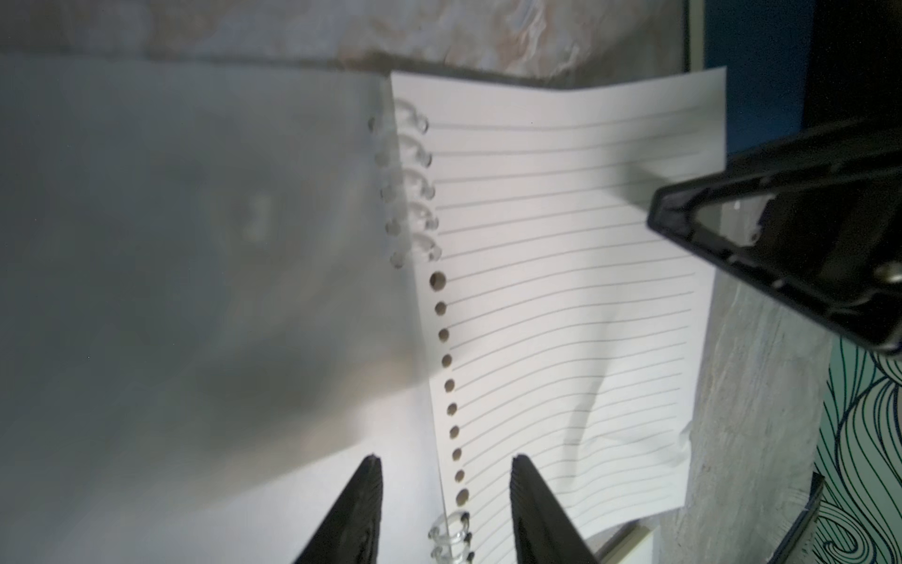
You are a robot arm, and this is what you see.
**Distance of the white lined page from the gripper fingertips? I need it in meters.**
0.094

